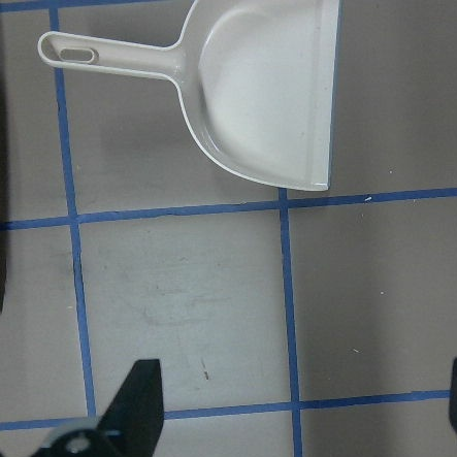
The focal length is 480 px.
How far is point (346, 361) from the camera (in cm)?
56.5
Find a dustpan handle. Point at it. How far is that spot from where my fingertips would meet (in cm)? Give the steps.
Where the fingertips would meet: pixel (307, 363), depth ≈ 15.9 cm
Dustpan handle: pixel (63, 51), depth ≈ 44.9 cm
Forward = object depth - fingertip depth = 44.9 - 15.9 = 29.0 cm
Right of the fingertips ≈ -20.7 cm
Down from the fingertips ≈ -22.2 cm
Straight-line distance = sqrt(forward^2 + right^2 + down^2) = sqrt(29.0^2 + (-20.7)^2 + (-22.2)^2) = 42.0 cm
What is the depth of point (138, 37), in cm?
53.5
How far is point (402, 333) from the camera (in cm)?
56.4
